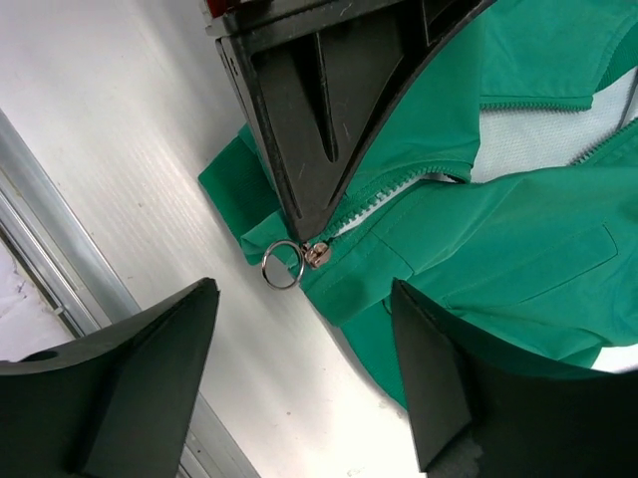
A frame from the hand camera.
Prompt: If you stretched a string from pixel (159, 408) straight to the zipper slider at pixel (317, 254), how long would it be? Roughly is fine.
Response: 9 centimeters

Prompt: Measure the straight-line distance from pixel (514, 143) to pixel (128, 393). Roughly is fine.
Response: 28 centimeters

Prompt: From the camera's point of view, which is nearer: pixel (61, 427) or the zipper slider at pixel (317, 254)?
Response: pixel (61, 427)

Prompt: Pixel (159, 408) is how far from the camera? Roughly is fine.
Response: 10 centimeters

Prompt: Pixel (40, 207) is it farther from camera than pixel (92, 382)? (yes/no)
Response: yes

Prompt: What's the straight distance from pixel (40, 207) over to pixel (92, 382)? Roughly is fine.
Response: 21 centimeters

